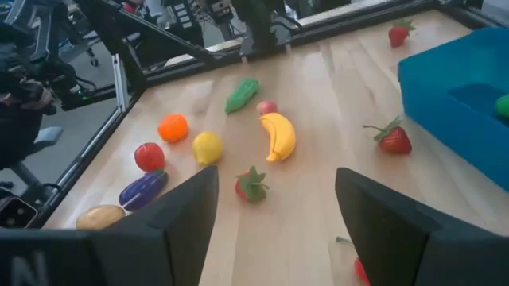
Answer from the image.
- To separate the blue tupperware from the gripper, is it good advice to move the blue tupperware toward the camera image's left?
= no
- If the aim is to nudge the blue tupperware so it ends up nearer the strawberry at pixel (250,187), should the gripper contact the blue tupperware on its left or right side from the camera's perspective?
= right
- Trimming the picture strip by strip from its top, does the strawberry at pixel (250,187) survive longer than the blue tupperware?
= yes
